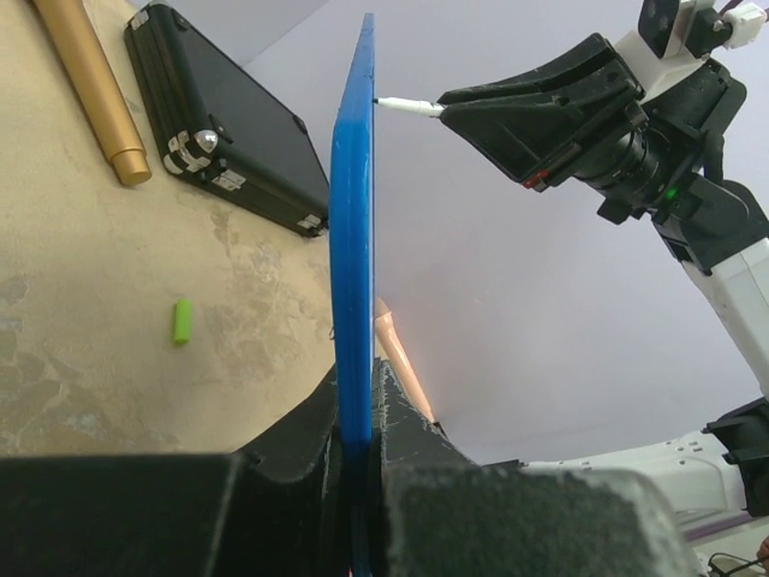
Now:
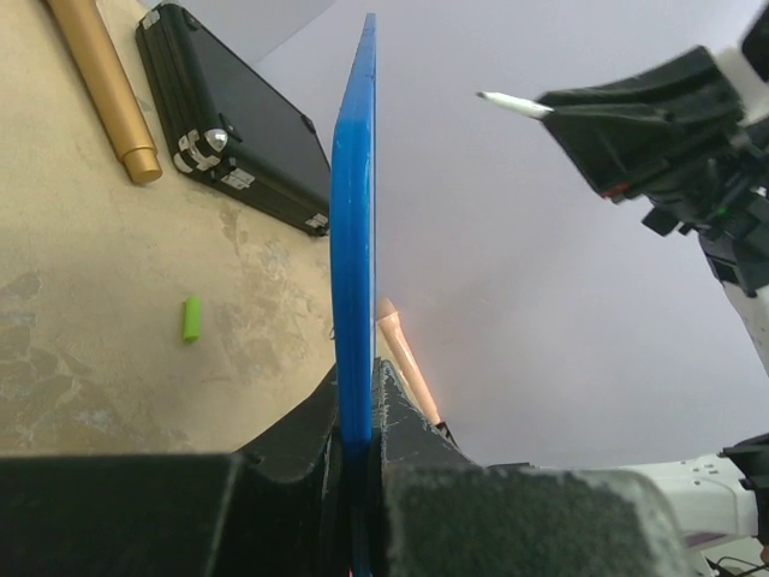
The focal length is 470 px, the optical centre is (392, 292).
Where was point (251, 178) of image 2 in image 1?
[242, 179]
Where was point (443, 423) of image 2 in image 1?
[438, 422]
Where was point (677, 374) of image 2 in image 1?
[669, 372]
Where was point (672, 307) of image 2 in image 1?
[663, 305]
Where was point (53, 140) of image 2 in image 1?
[40, 142]
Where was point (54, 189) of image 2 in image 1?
[41, 191]
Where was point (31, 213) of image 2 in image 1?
[18, 216]
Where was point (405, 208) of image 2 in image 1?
[398, 208]
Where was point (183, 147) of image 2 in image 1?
[173, 148]
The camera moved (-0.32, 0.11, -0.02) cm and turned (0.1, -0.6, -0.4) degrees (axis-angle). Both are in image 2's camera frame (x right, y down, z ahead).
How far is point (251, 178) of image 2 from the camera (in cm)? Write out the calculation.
Same point in image 1: (242, 179)
Lens distortion: small
Without the rotation = (242, 179) rotated by (-0.1, 0.6, 0.4) degrees = (248, 179)
Shift in x = 248 − 251 = -3 px, too small to triangulate
Depth by eye ≈ 52.1 cm
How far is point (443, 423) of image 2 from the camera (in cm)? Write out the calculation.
Same point in image 1: (438, 422)
Lens distortion: small
Without the rotation = (438, 422) rotated by (-0.1, 0.6, 0.4) degrees = (442, 423)
Shift in x = 442 − 443 = -1 px, too small to triangulate
Depth by eye ≈ 81.5 cm
